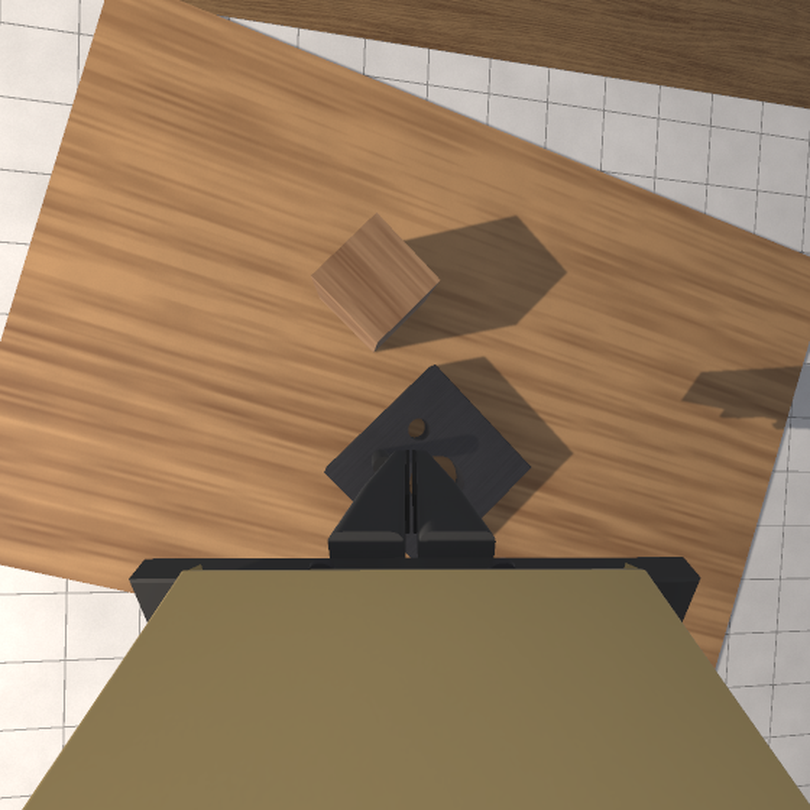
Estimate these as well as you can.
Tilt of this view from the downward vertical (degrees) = 7°
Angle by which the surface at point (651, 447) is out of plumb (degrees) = 90°
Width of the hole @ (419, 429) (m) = 0.01 meters
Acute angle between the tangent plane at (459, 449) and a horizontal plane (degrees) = 0°
